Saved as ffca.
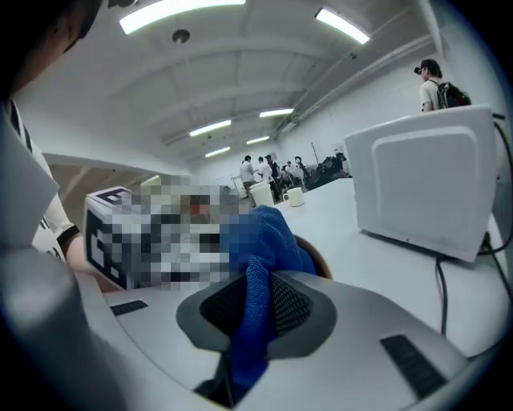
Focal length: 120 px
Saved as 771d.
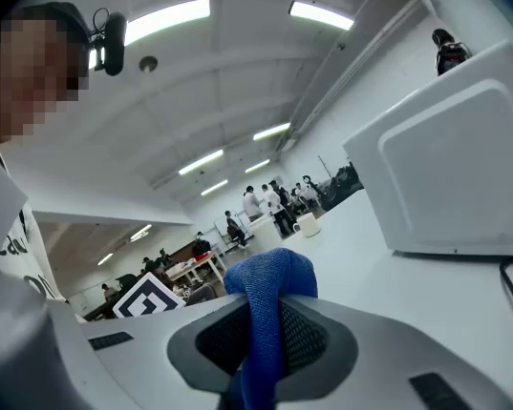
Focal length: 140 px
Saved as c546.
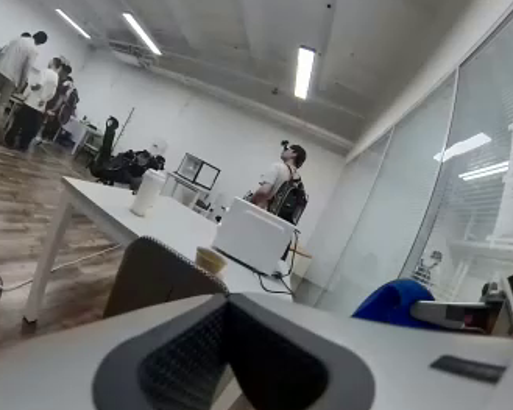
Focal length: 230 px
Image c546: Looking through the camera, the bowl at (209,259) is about 75.3 cm away.
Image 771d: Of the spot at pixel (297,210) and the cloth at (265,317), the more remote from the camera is the spot at pixel (297,210).
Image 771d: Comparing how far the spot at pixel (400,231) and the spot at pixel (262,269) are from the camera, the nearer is the spot at pixel (262,269).
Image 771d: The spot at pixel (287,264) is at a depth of 10.0 cm.
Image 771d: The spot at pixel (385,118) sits 14.7 cm from the camera.
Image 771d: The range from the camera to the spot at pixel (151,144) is 296.6 cm.
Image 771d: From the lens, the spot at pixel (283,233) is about 403.1 cm away.
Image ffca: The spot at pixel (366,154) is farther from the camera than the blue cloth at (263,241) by 9.4 cm.
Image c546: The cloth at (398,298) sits 30.9 cm from the camera.
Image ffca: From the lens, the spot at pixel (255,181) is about 365.8 cm away.
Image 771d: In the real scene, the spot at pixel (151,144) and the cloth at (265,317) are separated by 411.4 cm, point to point.
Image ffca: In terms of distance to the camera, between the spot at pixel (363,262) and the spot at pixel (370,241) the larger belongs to the spot at pixel (370,241).
